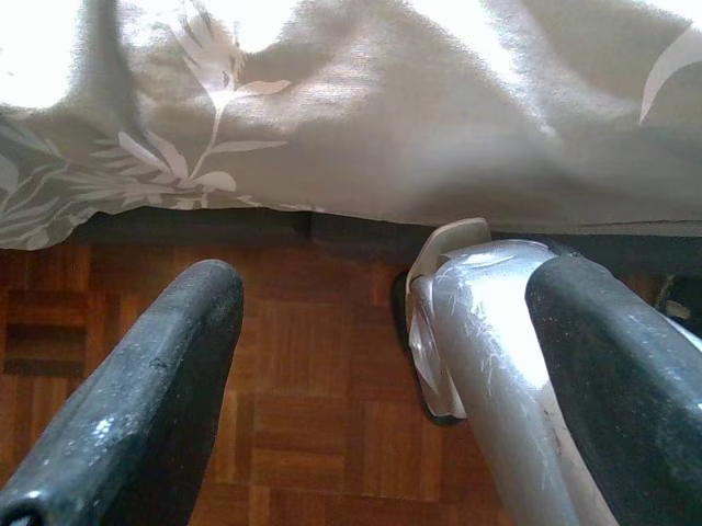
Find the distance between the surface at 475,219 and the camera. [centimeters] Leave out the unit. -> 25.3
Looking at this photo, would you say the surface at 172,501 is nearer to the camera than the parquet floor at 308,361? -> Yep
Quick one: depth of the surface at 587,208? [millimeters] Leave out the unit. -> 245
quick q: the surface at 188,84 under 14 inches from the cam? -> Yep
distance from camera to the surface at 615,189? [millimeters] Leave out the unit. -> 220
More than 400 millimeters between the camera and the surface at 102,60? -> Nope
